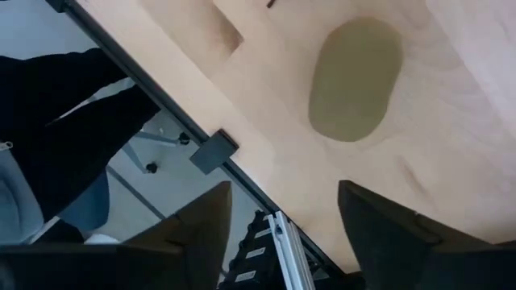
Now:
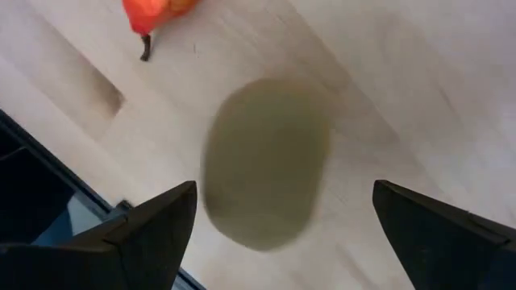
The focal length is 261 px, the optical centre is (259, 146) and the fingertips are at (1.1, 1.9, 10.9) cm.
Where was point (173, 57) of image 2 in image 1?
[291, 4]
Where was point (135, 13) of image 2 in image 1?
out of view
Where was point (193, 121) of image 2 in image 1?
[299, 55]
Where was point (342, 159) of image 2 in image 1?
[410, 78]
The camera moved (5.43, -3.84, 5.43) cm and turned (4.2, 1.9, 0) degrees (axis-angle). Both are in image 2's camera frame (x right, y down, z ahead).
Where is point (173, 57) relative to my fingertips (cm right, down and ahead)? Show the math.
Same point in image 1: (291, 4)
Lens distortion: small
Corrected for the turn = (291, 4) rotated by (-4.2, -1.9, 0) degrees = (281, 28)
Parallax in x = 281 − 173 = 108 px
Pixels from centre = 281 − 259 = 22 px
Depth = (focal length × move right − pixels from centre × move ahead) ÷ parallax = (261 × 5.43 − 22 × 5.43) ÷ 108 = (1417.23 − 119.46) ÷ 108 = 1297.77 ÷ 108 = 12.0 cm
Right of the camera = (x − centre x) × depth ÷ focal length = (173 − 259) × 12.0 ÷ 261 = -4.0 cm
Down from the camera = (y − centre y) × depth ÷ focal length = (57 − 146) × 12.0 ÷ 261 = -4.1 cm
Offset = (right, down, depth) − fingertips = (-4.0, -4.1, 12.0) − (1.1, 1.9, 10.9) = (-5.1, -6.0, 1.1) cm
Between the fingers? no
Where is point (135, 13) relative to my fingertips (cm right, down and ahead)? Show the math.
Same point in image 1: out of view, so can't triangulate
Depth by eye ≈ 9.4 cm
Right of the camera = (x − centre x) × depth ÷ focal length = (135 − 259) × 9.4 ÷ 261 = -4.5 cm
Down from the camera = (y − centre y) × depth ÷ focal length = (13 − 146) × 9.4 ÷ 261 = -4.8 cm
Offset = (right, down, depth) − fingertips = (-4.5, -4.8, 9.4) − (1.1, 1.9, 10.9) = (-5.6, -6.7, -1.5) cm
Between the fingers? no
